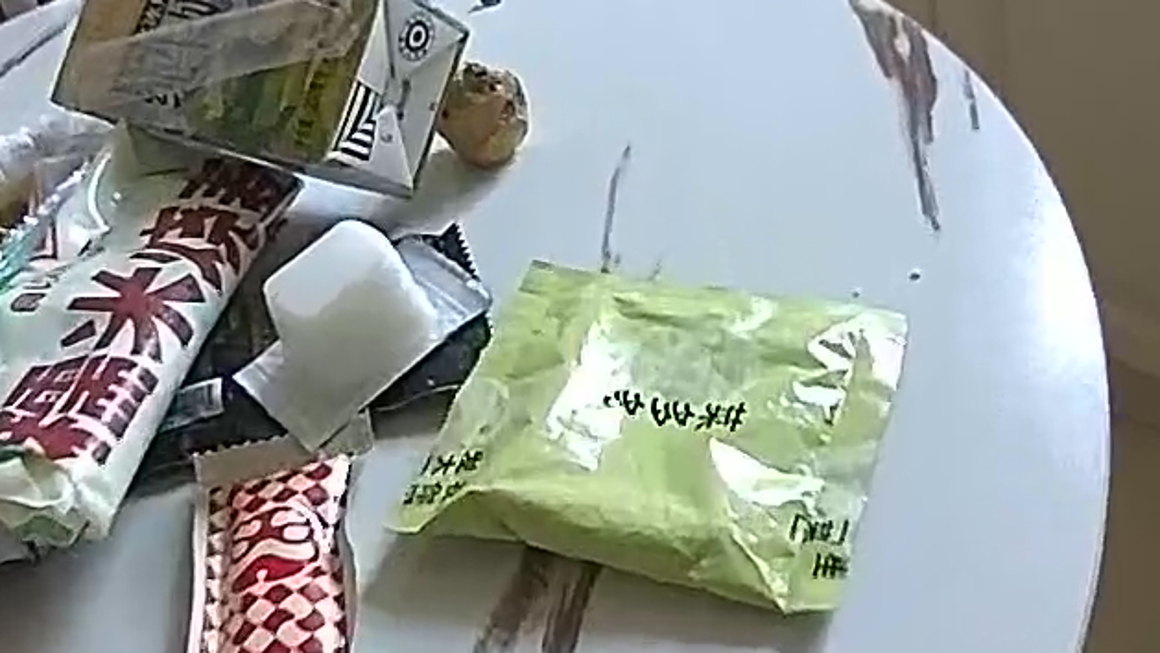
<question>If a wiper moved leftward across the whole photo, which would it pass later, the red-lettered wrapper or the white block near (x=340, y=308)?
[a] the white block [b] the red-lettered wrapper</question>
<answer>[b]</answer>
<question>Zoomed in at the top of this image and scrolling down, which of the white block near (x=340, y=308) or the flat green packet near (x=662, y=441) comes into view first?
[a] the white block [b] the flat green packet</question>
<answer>[a]</answer>
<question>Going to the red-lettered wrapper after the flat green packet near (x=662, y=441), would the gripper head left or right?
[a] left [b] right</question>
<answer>[a]</answer>
